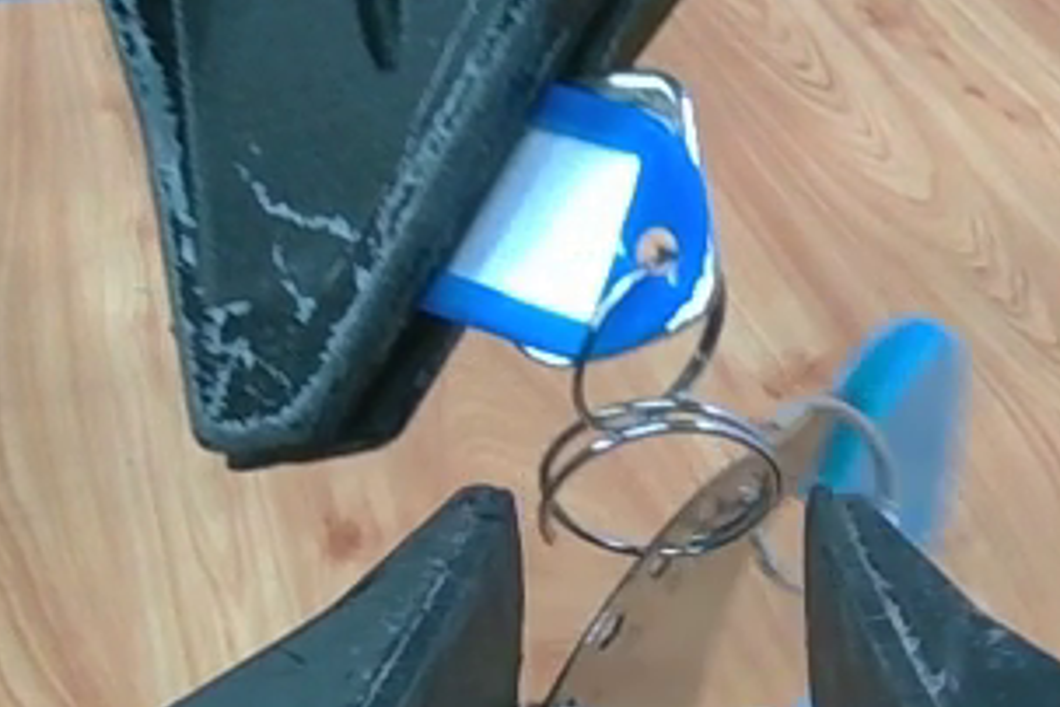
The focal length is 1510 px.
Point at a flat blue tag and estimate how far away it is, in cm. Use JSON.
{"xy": [585, 232], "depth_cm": 12.5}
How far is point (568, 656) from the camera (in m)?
0.433
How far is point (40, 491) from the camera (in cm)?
47.0
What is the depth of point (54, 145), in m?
0.596
